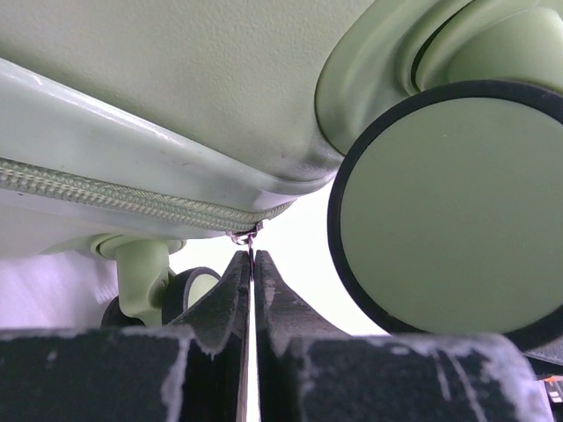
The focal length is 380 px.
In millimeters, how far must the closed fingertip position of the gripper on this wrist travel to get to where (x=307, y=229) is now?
243

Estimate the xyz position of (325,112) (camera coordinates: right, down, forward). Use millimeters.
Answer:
(11, -25, 98)

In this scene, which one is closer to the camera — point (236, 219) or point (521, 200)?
point (521, 200)

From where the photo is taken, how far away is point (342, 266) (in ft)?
0.284

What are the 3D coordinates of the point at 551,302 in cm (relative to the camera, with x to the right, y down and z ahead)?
(4.4, 1.5, 6.5)

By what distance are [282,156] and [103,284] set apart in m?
0.141

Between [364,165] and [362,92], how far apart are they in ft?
0.070

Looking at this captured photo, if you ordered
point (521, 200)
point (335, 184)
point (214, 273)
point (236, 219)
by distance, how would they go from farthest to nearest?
point (214, 273) → point (236, 219) → point (335, 184) → point (521, 200)

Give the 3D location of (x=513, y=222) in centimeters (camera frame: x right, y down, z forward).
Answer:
(4.1, 0.2, 6.9)

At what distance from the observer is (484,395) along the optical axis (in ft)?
0.104

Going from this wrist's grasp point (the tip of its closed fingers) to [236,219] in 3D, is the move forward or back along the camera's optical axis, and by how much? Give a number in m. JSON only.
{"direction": "back", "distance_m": 0.029}

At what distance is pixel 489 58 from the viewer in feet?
0.275

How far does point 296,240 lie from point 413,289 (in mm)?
288

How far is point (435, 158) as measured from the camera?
3.06 inches

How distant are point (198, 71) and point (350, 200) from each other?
1.67 inches

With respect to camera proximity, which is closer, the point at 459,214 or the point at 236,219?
the point at 459,214

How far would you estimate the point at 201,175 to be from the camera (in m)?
0.097

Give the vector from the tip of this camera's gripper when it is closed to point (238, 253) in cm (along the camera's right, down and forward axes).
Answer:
(-0.4, -0.3, -0.9)

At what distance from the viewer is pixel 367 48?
0.083 m

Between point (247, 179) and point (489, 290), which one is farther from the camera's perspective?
point (247, 179)

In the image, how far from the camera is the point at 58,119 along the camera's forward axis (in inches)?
2.62

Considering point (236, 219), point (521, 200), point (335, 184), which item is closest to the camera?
point (521, 200)

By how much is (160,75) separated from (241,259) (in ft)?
0.247

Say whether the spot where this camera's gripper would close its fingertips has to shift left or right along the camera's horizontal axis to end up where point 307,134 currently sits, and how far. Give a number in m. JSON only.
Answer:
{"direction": "right", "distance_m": 0.018}

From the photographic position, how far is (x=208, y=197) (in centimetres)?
10.8

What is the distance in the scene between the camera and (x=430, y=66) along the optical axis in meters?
0.091

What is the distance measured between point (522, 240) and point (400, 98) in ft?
0.171
